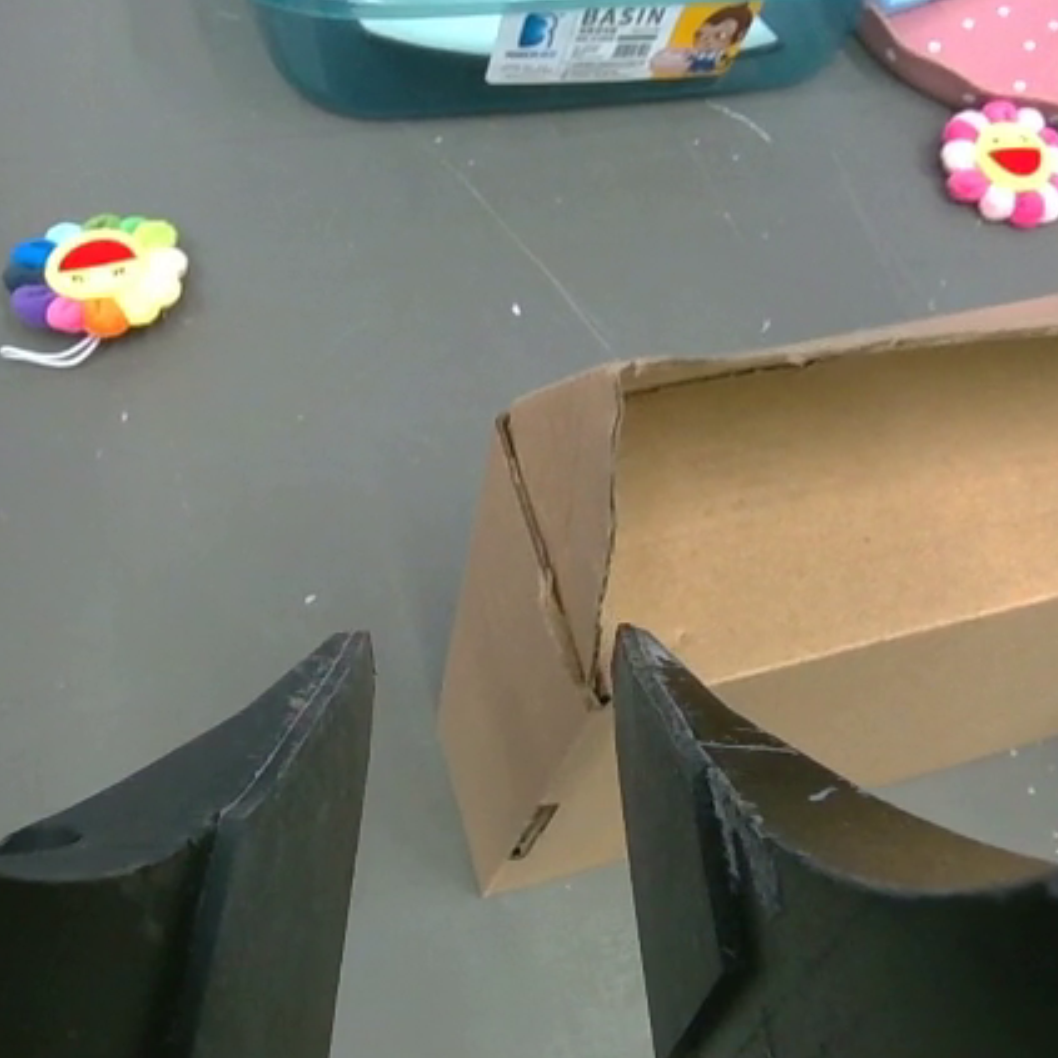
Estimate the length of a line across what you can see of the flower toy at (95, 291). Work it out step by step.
Physical span ~ 6.5 cm
Opposite edges: (11, 291), (181, 291)
Apparent span = 181 - 11 = 170 px
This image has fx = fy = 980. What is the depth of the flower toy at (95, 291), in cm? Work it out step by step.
Distance from the camera = focal length * physical span / apparent span = 980 * 6.5 / 170 = 37.5 cm
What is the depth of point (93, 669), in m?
0.333
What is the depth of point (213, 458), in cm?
37.5
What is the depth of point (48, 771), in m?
0.316
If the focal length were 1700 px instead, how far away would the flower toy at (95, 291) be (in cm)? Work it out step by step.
Distance from the camera = focal length * physical span / apparent span = 1700 * 6.5 / 170 = 65.0 cm
